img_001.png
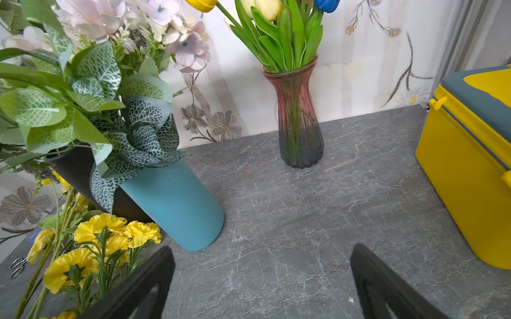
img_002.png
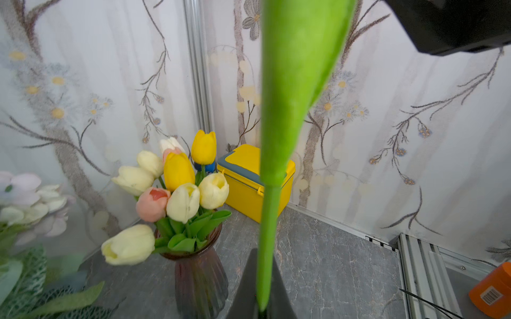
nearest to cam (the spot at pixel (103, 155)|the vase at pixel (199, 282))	The vase at pixel (199, 282)
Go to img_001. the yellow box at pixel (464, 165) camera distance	0.245 m
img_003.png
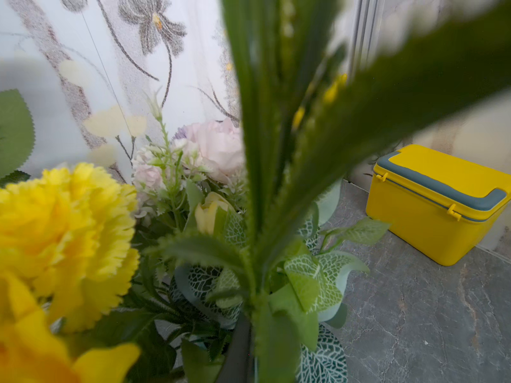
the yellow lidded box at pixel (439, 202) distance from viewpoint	0.404 m
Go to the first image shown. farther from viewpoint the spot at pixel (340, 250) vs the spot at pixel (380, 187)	The spot at pixel (380, 187)
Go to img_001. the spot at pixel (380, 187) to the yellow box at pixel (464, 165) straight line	0.122 m
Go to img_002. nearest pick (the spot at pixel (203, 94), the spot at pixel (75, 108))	The spot at pixel (75, 108)
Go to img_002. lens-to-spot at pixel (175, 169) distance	0.201 m
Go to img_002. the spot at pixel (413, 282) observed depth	0.429 m
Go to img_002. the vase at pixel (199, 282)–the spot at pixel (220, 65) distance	0.557 m
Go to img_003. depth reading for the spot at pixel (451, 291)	0.405 m
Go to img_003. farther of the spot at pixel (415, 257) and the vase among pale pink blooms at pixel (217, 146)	The spot at pixel (415, 257)
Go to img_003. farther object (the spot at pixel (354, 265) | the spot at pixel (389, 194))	The spot at pixel (389, 194)
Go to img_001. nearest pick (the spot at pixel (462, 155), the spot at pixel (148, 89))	The spot at pixel (148, 89)
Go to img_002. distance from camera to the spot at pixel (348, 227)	0.614 m
